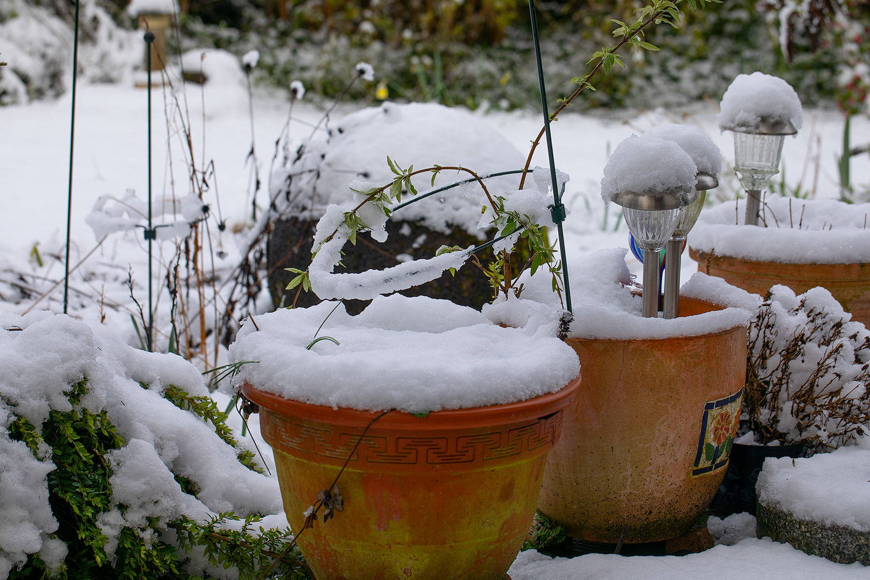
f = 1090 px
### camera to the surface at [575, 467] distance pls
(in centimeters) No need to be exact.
Approximately 137 centimeters.

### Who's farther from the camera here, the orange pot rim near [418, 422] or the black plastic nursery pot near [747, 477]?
The black plastic nursery pot sits farther back.

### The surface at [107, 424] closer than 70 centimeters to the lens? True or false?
False.

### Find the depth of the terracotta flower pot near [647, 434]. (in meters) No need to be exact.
Depth: 1.35 meters.

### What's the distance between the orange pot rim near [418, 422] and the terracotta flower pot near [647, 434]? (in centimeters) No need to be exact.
I get 34 centimeters.

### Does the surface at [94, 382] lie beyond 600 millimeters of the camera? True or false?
True.

